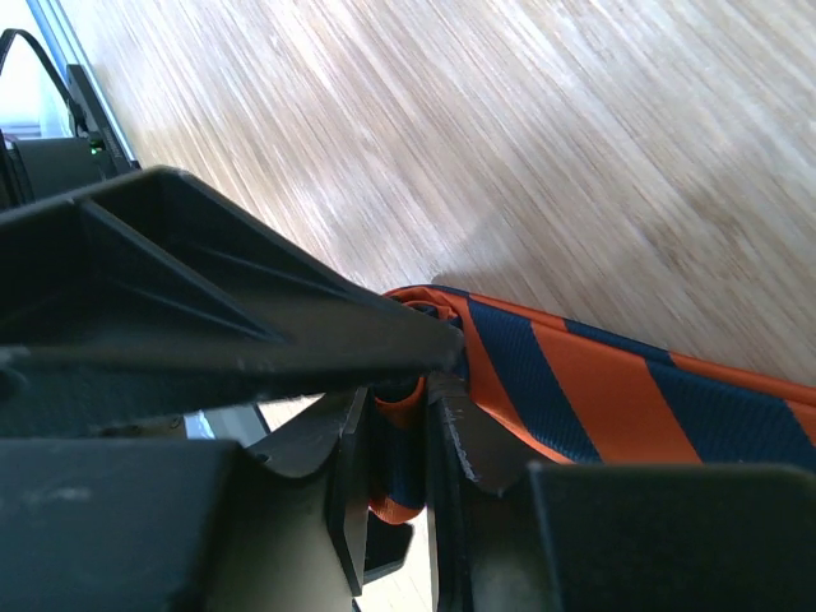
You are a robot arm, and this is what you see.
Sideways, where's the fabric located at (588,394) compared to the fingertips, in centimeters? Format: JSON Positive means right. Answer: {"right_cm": 4.7}
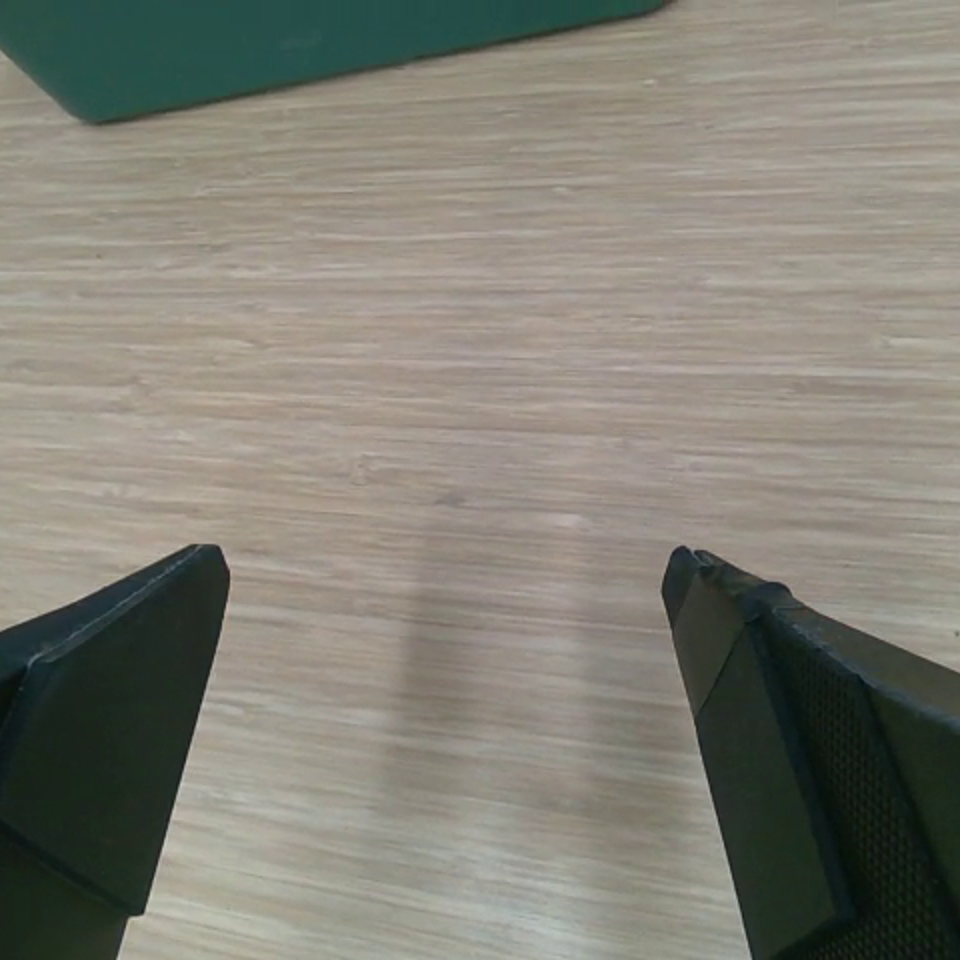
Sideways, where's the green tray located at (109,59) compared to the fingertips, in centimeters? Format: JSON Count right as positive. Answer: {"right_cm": -14.6}
